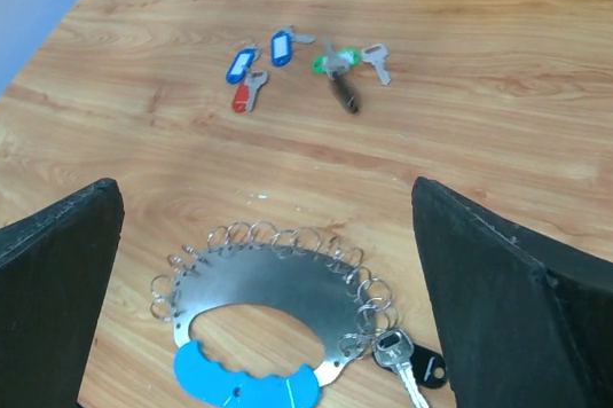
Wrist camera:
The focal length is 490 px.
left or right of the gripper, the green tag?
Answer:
Should be right.
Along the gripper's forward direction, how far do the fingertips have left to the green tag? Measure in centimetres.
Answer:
28.4cm forward.
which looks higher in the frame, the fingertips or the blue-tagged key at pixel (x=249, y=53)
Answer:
The blue-tagged key at pixel (x=249, y=53) is higher in the frame.
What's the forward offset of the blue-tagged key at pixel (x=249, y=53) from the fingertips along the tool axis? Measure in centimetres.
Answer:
Approximately 33.3cm.
